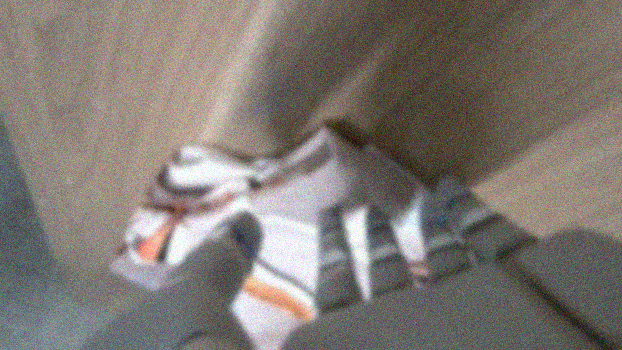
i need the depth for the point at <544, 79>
0.135 m
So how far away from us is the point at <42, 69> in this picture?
0.201 m
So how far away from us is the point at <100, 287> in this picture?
0.636 m
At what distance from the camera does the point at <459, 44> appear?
0.132 m
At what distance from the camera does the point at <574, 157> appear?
0.161 m
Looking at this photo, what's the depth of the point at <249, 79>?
0.172 m
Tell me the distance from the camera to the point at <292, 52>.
0.154 m
